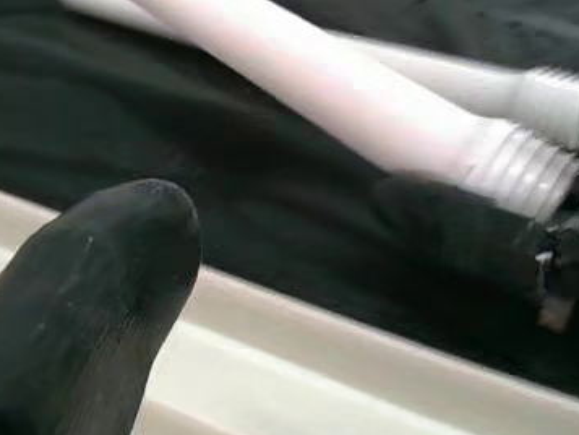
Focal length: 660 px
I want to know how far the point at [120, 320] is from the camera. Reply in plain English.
Its depth is about 7.5 centimetres.
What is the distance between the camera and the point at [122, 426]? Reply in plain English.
It's 7.8 centimetres away.
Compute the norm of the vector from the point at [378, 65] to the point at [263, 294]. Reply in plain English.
I get 11.2 centimetres.
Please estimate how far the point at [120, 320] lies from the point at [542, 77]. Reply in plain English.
Somewhere around 30.2 centimetres.
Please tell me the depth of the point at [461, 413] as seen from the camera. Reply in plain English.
I'd say 21.8 centimetres.
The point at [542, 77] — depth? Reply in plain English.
It's about 32.4 centimetres away.
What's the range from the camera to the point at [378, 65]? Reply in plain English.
I'd estimate 28.0 centimetres.
